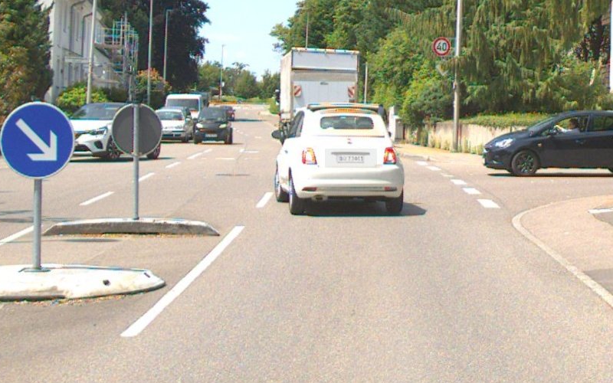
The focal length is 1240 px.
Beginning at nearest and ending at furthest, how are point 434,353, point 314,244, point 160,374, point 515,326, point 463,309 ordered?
point 160,374, point 434,353, point 515,326, point 463,309, point 314,244

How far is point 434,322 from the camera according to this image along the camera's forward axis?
29.0ft

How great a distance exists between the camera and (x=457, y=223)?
1648 centimetres

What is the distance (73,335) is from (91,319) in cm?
68

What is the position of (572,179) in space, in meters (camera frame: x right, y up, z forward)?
(5.88, 0.24, 27.04)

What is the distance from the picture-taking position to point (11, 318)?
9.29 m

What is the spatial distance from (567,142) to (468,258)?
1595 centimetres

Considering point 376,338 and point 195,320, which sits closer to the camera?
point 376,338

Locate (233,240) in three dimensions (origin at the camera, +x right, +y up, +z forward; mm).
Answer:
(-823, -528, 14389)

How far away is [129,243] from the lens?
46.2 feet

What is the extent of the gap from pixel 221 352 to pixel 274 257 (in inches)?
191

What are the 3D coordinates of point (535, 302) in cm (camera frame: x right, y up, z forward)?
(181, -85, 971)

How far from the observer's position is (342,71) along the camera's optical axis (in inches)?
1844

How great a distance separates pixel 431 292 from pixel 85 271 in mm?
2843

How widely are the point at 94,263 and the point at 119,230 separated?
93.0 inches

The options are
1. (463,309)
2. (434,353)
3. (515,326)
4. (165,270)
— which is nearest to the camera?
(434,353)

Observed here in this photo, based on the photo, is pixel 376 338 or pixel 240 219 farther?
pixel 240 219

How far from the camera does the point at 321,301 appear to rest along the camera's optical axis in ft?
32.0

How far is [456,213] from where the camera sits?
59.4 feet

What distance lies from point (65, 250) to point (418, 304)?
16.7ft

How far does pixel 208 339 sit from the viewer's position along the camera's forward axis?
822 cm

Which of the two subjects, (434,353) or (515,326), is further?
(515,326)

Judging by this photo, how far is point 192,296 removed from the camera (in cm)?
1021
